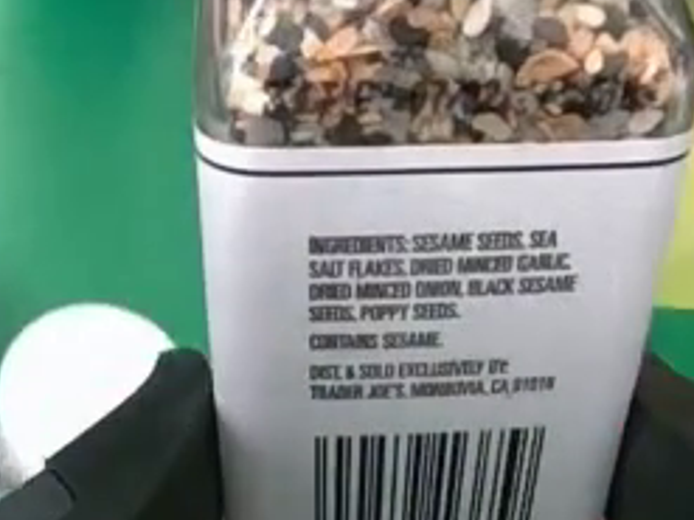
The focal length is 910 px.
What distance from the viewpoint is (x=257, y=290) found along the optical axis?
0.255 ft

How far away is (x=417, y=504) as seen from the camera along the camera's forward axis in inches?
3.59

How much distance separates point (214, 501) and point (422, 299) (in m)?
0.028

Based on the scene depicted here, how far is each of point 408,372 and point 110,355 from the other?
15.3 centimetres

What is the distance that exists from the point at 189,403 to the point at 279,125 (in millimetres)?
32

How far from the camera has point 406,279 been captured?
77 millimetres

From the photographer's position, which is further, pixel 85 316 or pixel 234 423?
pixel 85 316

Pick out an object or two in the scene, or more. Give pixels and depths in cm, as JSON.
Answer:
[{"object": "barcode", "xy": [422, 498], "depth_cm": 9.1}, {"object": "white label", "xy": [428, 161], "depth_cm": 7.2}]

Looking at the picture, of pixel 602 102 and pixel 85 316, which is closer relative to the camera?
pixel 602 102

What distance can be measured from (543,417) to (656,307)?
1.302 ft

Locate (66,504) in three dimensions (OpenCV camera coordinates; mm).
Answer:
(-21, 18, 67)

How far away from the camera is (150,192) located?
0.389 metres

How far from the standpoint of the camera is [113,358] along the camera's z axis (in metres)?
0.220

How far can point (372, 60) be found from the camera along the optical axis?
0.224 feet

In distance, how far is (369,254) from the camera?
0.076 meters

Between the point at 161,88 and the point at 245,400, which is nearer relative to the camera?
the point at 245,400

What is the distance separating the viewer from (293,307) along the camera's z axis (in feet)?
0.258

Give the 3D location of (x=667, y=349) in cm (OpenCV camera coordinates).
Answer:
(15.4, 4.3, 44.4)
